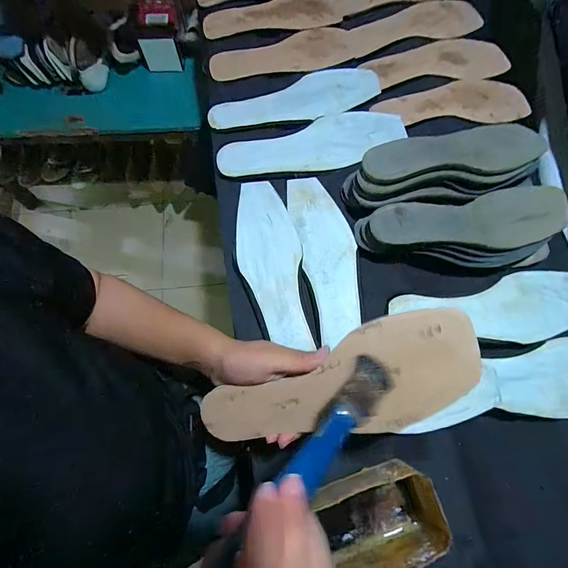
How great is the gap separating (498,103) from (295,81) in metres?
0.324

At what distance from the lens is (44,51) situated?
2.717 feet

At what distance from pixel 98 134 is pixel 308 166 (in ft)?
2.370

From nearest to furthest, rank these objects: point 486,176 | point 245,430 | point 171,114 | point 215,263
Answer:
1. point 245,430
2. point 486,176
3. point 171,114
4. point 215,263

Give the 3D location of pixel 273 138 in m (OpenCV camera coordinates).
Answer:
(-0.016, -0.218, 0.492)

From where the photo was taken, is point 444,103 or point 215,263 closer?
point 444,103

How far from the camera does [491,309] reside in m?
0.415

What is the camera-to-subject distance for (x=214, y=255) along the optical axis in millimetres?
1457

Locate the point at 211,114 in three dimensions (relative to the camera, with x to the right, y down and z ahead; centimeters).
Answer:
(-11.1, -26.0, 50.3)

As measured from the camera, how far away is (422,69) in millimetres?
544

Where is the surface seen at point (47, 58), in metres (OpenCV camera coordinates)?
(-0.606, -0.578, 0.843)

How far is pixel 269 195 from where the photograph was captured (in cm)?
46.4

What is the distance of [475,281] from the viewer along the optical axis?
440 mm

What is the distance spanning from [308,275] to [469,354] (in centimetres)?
22.4

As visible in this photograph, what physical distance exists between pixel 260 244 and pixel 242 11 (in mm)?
437

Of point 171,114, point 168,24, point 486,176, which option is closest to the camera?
point 486,176

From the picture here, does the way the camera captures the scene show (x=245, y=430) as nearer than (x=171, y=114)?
Yes

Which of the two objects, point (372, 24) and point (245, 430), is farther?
point (372, 24)

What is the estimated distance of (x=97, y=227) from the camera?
1504 mm

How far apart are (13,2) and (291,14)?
2.190ft

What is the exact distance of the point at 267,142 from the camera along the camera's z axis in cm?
48.8

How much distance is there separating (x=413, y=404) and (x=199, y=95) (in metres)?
0.985

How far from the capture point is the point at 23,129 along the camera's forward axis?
3.073ft
